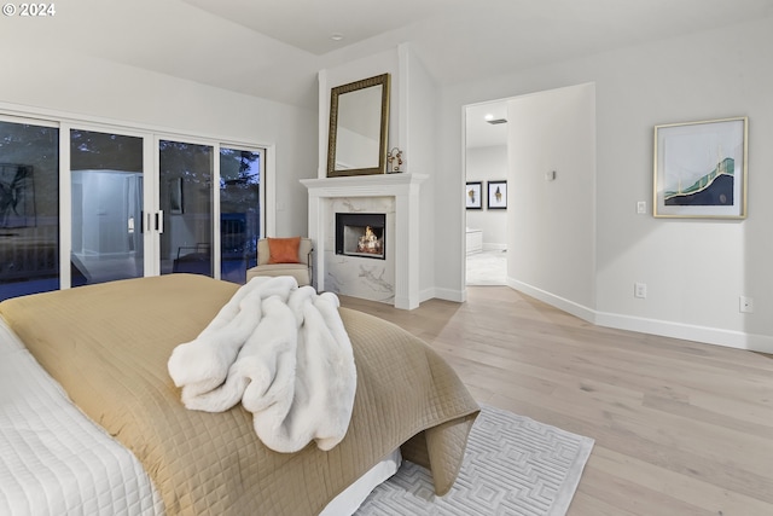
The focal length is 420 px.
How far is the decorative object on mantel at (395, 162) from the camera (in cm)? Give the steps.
Endpoints: (395, 147), (395, 173)
Actual span ≈ 29.0 cm
Span in pixels = 173 - 147 = 26 px
Distance = focal length · actual span / span in pixels = 420 · 29.0 / 26 = 468.5 cm
